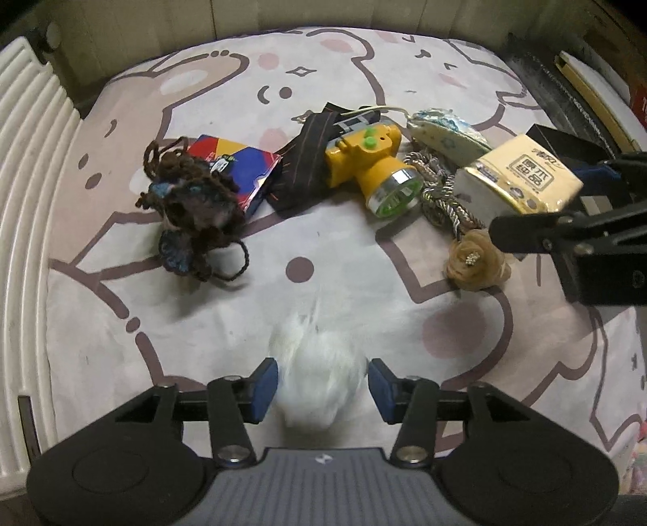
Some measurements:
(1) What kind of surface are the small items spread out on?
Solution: They are on a pale fabric printed with cartoon animal faces.
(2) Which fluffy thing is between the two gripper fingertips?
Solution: A white fluffy ball
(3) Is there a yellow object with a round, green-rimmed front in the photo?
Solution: Yes, there is
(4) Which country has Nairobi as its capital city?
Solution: Kenya
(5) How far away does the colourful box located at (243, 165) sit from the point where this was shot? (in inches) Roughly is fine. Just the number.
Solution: 9
